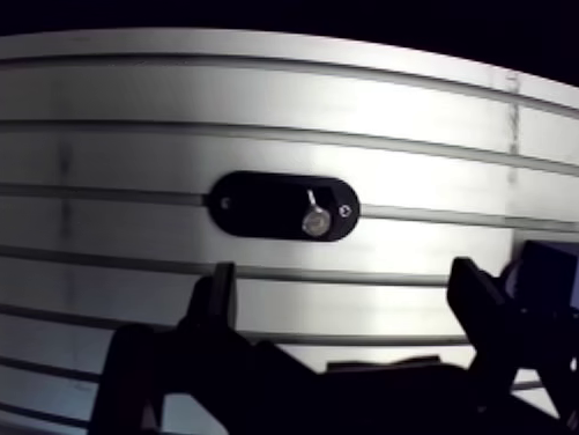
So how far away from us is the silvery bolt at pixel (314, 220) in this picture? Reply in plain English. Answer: Roughly 264 mm.
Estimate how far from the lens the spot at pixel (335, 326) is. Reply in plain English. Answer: Maybe 327 mm.
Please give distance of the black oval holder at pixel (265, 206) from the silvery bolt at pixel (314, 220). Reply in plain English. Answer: About 49 mm apart.
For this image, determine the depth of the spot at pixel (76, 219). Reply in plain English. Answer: The spot at pixel (76, 219) sits about 302 mm away.
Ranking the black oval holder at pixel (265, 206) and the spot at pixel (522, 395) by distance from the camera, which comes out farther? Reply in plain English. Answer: Probably the spot at pixel (522, 395).
